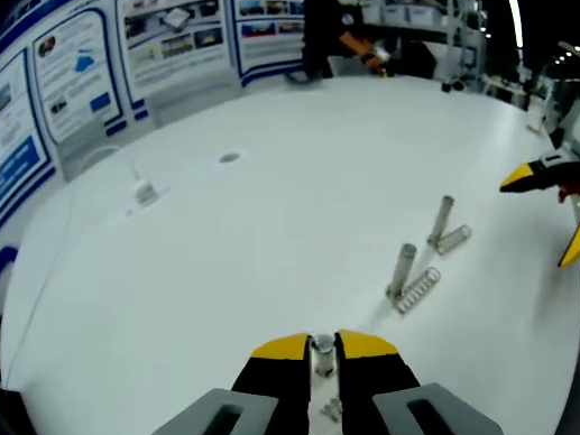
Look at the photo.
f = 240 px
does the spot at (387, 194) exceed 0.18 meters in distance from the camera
yes
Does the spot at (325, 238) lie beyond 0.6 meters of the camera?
no
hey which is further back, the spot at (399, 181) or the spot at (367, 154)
the spot at (367, 154)
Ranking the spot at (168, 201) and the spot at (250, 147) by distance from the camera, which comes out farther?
the spot at (250, 147)
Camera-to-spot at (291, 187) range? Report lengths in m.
~0.326 meters
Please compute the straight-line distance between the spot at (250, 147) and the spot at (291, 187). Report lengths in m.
~0.183 meters
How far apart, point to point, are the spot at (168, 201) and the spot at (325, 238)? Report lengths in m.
~0.259 meters
